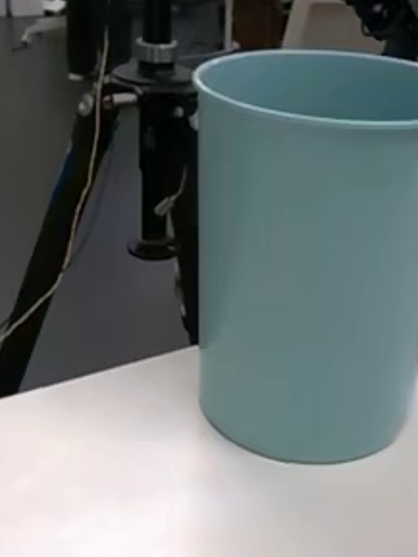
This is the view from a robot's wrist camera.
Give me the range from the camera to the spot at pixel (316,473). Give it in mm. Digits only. 463
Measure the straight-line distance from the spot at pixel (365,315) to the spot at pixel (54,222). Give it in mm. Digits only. 527
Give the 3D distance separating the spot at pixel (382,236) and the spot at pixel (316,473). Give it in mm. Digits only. 162
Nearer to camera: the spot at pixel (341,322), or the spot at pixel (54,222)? spot at pixel (341,322)
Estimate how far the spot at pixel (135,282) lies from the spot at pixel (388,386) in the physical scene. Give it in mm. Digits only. 2029
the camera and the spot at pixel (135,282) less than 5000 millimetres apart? Yes
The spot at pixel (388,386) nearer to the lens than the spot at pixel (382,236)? No
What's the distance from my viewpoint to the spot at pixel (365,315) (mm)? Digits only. 416
